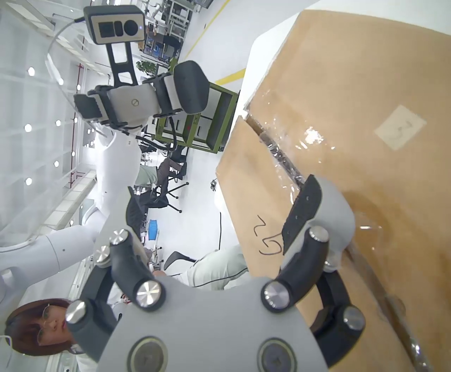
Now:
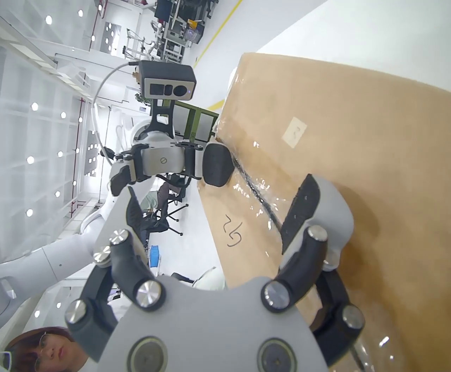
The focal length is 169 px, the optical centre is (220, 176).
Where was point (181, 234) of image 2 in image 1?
[181, 211]
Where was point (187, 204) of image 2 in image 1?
[188, 182]
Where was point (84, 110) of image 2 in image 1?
[82, 76]
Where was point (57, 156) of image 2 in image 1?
[55, 125]
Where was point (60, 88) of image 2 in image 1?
[57, 52]
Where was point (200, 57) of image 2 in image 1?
[209, 24]
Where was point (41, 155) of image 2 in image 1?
[39, 123]
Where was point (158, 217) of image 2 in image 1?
[158, 193]
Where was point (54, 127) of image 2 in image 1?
[51, 94]
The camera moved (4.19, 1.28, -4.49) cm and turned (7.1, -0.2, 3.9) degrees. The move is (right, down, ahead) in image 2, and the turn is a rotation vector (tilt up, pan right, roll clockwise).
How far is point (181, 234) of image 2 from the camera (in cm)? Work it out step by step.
Same point in image 1: (181, 211)
Lens distortion: small
Without the rotation = (181, 211) rotated by (-7.1, 0.2, -3.9) degrees = (184, 236)
Shift in x = 184 − 181 = 3 px, too small to triangulate
Depth by eye ≈ 280.2 cm
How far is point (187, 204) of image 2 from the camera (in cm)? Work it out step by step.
Same point in image 1: (188, 182)
Lens distortion: small
Without the rotation = (188, 182) rotated by (-7.1, 0.2, -3.9) degrees = (189, 205)
Shift in x = 189 − 187 = 2 px, too small to triangulate
Depth by eye ≈ 273.9 cm
